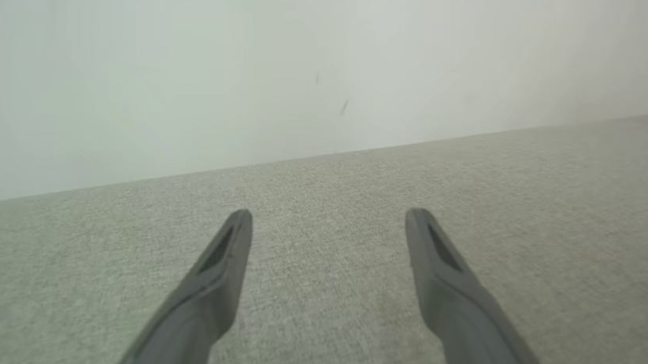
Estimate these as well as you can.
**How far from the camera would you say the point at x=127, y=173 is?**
17.0 in

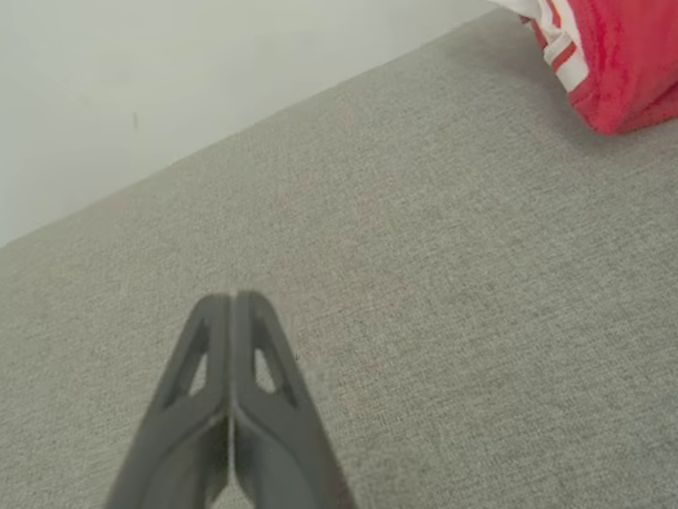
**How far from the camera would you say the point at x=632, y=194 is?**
9.8 in

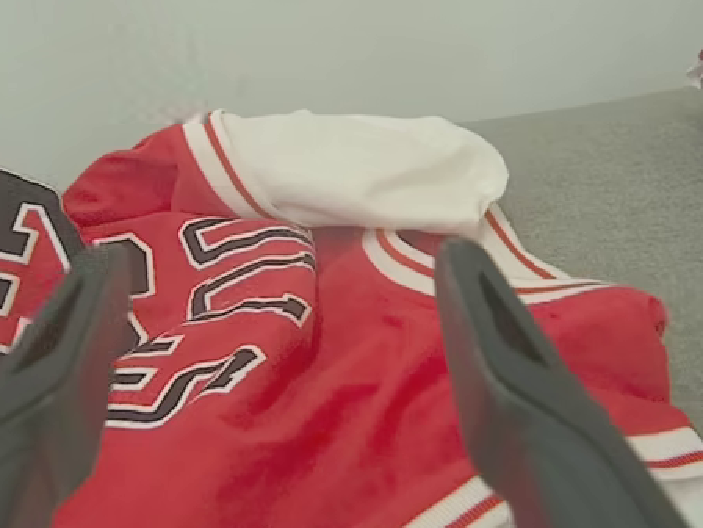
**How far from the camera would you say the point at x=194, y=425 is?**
9.2 in

